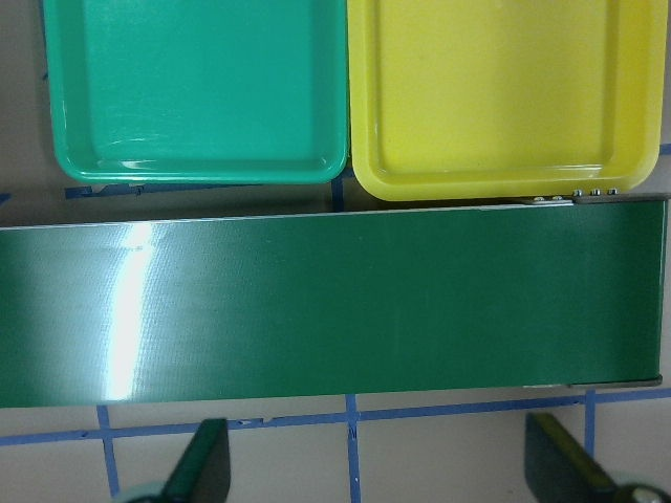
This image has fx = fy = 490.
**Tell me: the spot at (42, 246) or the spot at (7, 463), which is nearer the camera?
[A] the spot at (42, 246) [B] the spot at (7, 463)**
A

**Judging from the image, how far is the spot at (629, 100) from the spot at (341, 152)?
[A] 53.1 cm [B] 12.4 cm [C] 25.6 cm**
C

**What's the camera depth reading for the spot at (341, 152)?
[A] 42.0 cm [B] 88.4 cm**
A

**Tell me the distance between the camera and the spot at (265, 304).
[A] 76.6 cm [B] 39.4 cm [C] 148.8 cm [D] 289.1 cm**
B

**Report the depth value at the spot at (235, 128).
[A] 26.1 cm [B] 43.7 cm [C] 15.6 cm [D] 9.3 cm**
B

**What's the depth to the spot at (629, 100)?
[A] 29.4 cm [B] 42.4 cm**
B

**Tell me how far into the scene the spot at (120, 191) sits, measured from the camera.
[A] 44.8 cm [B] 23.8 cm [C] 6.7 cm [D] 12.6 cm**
A

